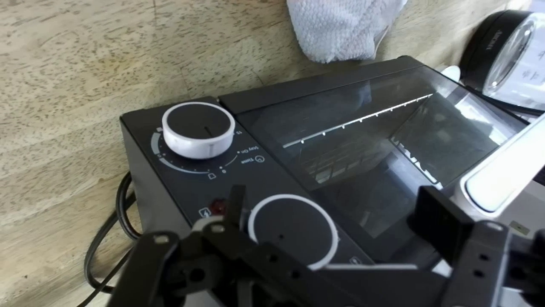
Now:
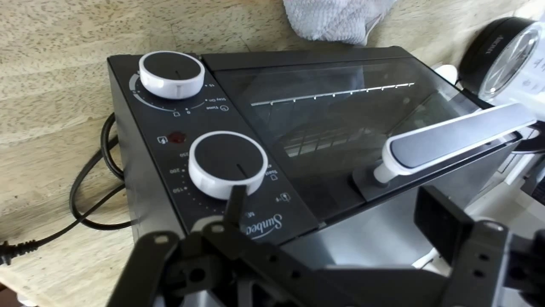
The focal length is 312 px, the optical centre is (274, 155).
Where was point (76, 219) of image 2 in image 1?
[94, 287]
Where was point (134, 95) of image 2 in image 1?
[160, 159]
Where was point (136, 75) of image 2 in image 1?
[156, 133]
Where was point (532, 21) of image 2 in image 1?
[528, 13]
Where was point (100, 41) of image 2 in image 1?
[107, 97]
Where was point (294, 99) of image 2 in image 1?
[323, 133]
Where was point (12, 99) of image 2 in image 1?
[14, 175]
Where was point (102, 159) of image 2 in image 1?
[118, 222]
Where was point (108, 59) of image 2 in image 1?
[121, 118]
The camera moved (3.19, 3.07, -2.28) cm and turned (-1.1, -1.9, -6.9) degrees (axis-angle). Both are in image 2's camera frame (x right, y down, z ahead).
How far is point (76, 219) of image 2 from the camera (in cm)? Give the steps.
Same point in image 1: (94, 287)
Lens distortion: small
Without the rotation = (94, 287) rotated by (1.1, 1.9, 6.9) degrees = (95, 256)
Shift in y = 256 − 219 = 37 px
Pixels from centre = 256 − 155 = 101 px
Depth = (focal length × move down − pixels from centre × move ahead) ÷ shift = (312 × 3.07 − 101 × (-2.28)) ÷ 37 = (957.84 − (-230.28)) ÷ 37 = 1188.12 ÷ 37 = 32.1 cm
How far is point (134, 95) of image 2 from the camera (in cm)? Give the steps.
Same point in image 1: (160, 159)
Lens distortion: small
Without the rotation = (160, 159) rotated by (1.1, 1.9, 6.9) degrees = (172, 140)
Shift in y = 140 − 95 = 45 px
Pixels from centre = 140 − 155 = -15 px
Depth = (focal length × move down − pixels from centre × move ahead) ÷ shift = (312 × 3.07 − (-15) × (-2.28)) ÷ 45 = (957.84 − 34.2) ÷ 45 = 923.64 ÷ 45 = 20.5 cm
